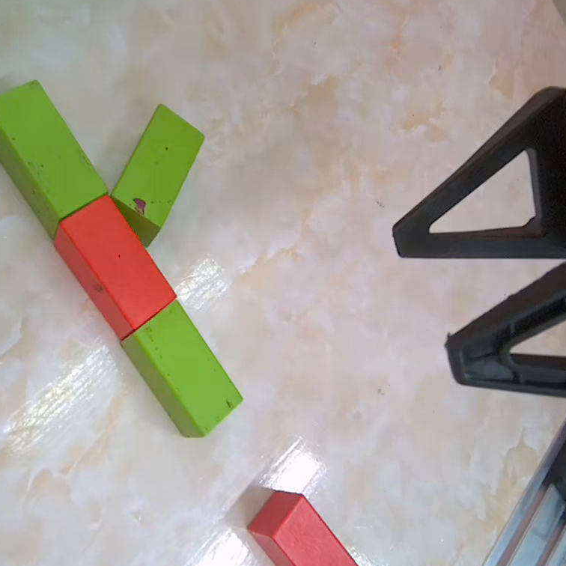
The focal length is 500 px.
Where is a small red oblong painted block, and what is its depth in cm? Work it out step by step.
Pixel: (99, 247)
Endpoints: (76, 212), (149, 319)
Size in pixels = sqrt((149 - 76)**2 + (319 - 212)**2) = 130 px
True size ~ 5.9 cm
Depth = focal length * true size / size in pixels = 500 * 5.9 / 130 = 22.7 cm
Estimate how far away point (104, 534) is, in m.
0.250
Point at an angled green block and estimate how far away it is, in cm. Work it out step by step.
Pixel: (150, 184)
Endpoints: (130, 224), (183, 120)
Size in pixels = sqrt((183 - 130)**2 + (224 - 120)**2) = 117 px
True size ~ 6.3 cm
Depth = focal length * true size / size in pixels = 500 * 6.3 / 117 = 26.9 cm
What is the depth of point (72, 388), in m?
0.255
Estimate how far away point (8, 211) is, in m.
0.256
